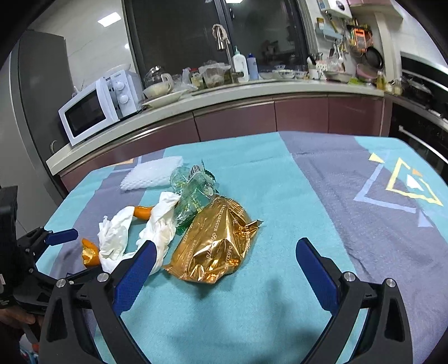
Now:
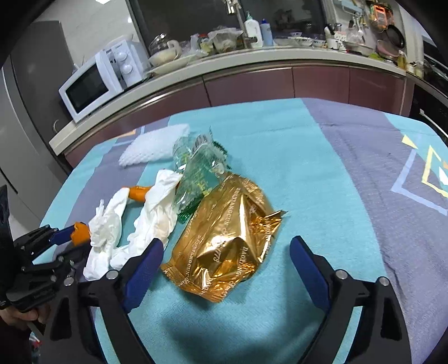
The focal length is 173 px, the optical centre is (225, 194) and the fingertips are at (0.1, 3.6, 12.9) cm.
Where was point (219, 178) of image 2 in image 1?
[209, 199]
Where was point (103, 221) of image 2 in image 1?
[114, 231]
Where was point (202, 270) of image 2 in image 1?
[197, 266]
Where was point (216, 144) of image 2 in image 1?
[207, 173]
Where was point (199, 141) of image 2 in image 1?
[194, 170]
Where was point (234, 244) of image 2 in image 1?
[222, 244]
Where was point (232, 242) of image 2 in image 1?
[220, 243]
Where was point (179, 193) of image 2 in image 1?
[177, 211]
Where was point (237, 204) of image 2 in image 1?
[223, 216]
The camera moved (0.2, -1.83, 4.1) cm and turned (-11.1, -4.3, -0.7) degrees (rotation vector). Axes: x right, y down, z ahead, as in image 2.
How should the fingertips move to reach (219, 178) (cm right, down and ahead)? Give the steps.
Match in image 1: (209, 199)
Lens distortion: small
Corrected for the turn = (209, 199) rotated by (11.1, 4.3, 0.7) degrees = (222, 165)
Disparity in y = 165 - 178 = -13 px
Pixels from centre = 165 - 194 = -29 px
Depth = (focal length * move down - pixels from centre * move ahead) / disparity = (173 * (-1.83) - (-29) * 4.1) / (-13) = (-316.59 - (-118.9)) / (-13) = -197.69 / (-13) = 15.2 cm
Right of the camera = (x - centre x) * depth / focal length = (219 - 225) * 15.2 / 173 = -0.5 cm
Down from the camera = (y - centre y) * depth / focal length = (178 - 194) * 15.2 / 173 = -1.4 cm
Offset = (right, down, depth) - fingertips = (-0.5, -1.4, 15.2) - (0.1, 3.6, 12.9) = (-0.6, -5.0, 2.3) cm
Between the fingers? no
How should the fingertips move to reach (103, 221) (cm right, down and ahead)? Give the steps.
Match in image 1: (114, 231)
Lens distortion: too large to triangulate
Depth: about 13.9 cm
Right of the camera: about -12.1 cm
Down from the camera: about 2.7 cm
Offset = (right, down, depth) - fingertips = (-12.1, 2.7, 13.9) - (0.1, 3.6, 12.9) = (-12.2, -0.9, 1.0) cm
Between the fingers? no
